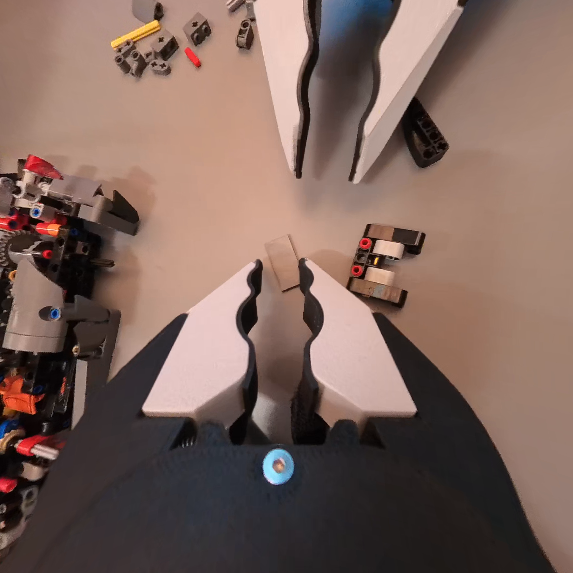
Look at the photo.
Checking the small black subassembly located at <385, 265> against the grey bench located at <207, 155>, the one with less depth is the small black subassembly.
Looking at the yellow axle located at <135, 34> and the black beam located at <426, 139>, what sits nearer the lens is the black beam.
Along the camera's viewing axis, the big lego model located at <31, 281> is 5.0 inches out.
